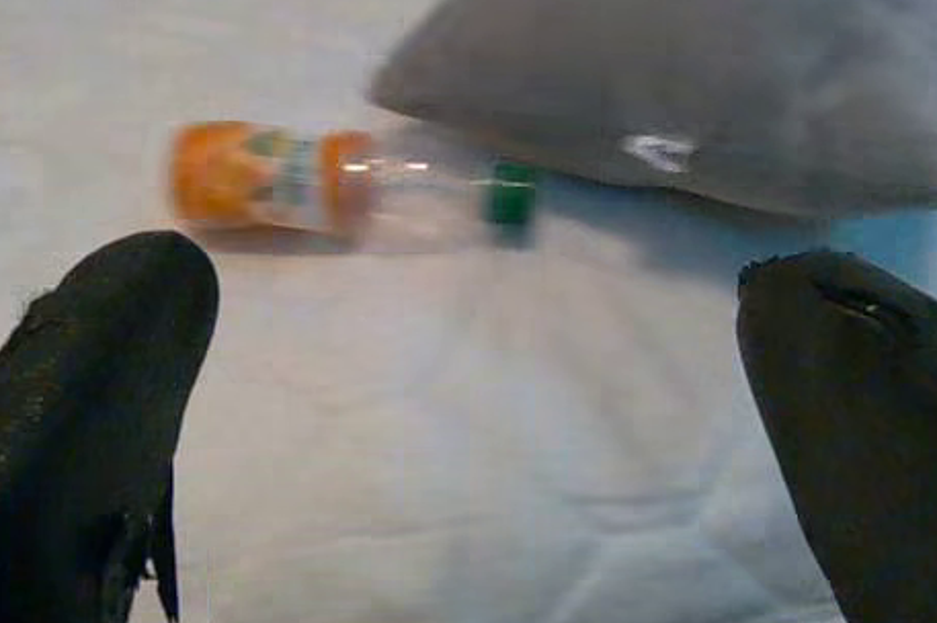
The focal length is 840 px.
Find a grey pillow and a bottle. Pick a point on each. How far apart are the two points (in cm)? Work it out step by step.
Grey pillow: at (743, 13), depth: about 30.9 cm
Bottle: at (406, 189), depth: about 42.0 cm
Gap across the image: about 13.9 cm
Depth gap = 42.0 - 30.9 = 11.1 cm
Distance = sqrt(gap across the image^2 + depth gap^2) = sqrt(13.9^2 + 11.1^2) = 17.8 cm
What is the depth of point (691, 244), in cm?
39.2
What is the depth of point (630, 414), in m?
0.347
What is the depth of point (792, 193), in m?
0.310
